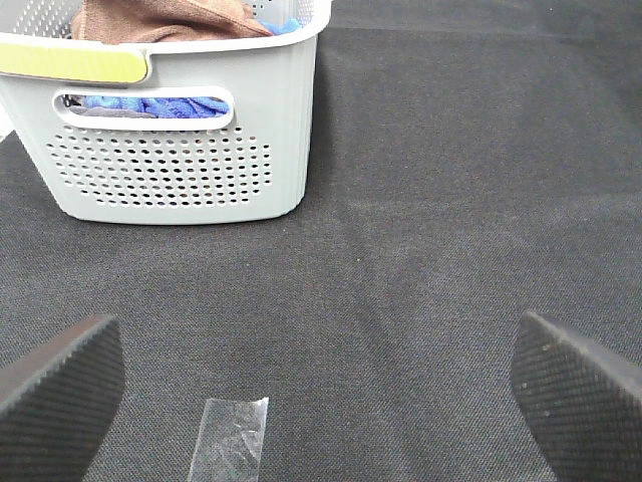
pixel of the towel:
(166, 18)
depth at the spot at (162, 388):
33.8 centimetres
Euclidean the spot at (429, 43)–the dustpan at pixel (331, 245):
Not in frame
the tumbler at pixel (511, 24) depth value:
No tumbler in view
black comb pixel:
No black comb visible
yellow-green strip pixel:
(75, 62)
